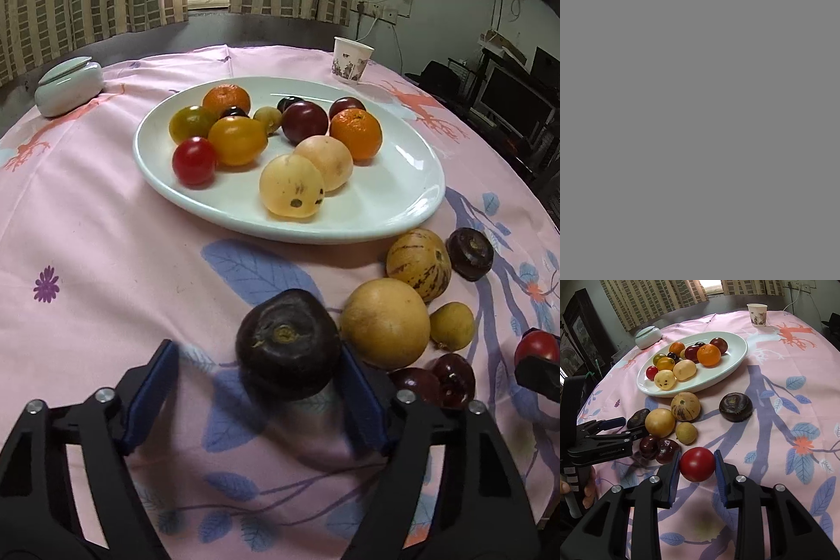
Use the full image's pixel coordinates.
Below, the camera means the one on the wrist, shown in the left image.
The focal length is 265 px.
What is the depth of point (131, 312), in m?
0.13
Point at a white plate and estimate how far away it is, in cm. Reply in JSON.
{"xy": [392, 202], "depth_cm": 17.3}
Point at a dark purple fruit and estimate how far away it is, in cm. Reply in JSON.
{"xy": [288, 344], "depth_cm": 10.2}
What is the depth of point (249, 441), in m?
0.10
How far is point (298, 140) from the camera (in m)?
0.20
